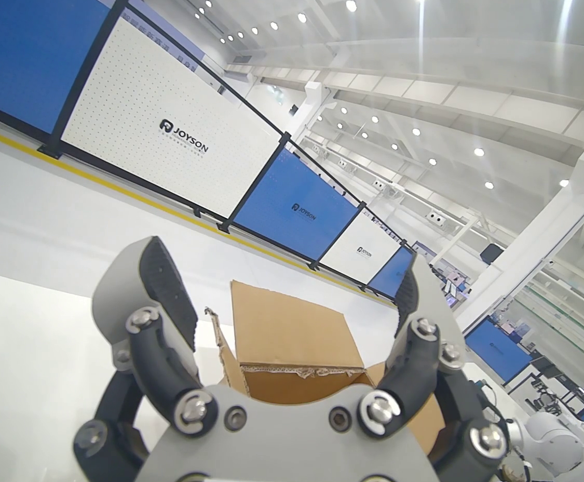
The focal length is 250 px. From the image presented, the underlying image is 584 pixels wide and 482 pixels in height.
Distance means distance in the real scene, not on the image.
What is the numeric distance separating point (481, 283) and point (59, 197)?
26.371ft

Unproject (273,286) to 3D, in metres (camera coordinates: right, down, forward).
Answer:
(-0.166, 0.424, 2.312)

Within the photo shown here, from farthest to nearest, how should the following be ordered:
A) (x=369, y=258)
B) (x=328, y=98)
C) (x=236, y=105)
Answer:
(x=328, y=98), (x=369, y=258), (x=236, y=105)

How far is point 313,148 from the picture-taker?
9.774m

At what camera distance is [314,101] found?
903.4 cm

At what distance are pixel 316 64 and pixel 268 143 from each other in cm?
861.9

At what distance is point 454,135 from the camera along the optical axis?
727.6 cm

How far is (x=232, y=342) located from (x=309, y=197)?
2.438m

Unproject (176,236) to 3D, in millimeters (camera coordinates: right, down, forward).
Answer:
(-903, -39, 1908)

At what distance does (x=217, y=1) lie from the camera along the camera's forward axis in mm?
8399

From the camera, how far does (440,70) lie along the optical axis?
6691mm

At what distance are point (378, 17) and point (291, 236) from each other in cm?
740.1

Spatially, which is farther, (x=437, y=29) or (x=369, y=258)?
(x=437, y=29)

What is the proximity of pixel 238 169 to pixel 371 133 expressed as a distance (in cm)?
867.5

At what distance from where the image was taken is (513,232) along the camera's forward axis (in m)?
6.987

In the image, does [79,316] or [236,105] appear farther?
[236,105]

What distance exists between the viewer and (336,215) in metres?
3.151

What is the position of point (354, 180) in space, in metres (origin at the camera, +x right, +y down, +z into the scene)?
(2.340, -2.270, 9.359)

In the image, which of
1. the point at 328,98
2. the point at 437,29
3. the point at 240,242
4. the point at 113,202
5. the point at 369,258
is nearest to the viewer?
the point at 113,202

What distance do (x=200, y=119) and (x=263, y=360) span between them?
211.6cm

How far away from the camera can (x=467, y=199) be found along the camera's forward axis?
7972mm

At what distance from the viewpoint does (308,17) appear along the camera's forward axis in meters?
7.582

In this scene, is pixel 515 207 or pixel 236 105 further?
pixel 515 207
